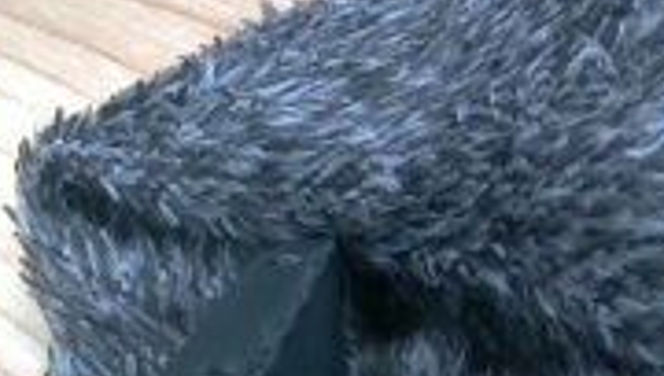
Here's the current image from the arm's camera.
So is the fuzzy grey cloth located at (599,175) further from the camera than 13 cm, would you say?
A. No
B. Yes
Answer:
A. No
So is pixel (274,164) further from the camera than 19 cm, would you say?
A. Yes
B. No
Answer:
B. No
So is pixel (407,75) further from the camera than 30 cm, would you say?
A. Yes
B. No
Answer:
B. No
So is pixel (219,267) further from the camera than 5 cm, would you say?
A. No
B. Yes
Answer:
B. Yes
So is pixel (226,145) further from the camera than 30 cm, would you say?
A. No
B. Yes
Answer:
A. No
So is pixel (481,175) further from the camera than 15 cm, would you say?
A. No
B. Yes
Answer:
A. No
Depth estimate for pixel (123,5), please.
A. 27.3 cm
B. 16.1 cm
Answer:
B. 16.1 cm
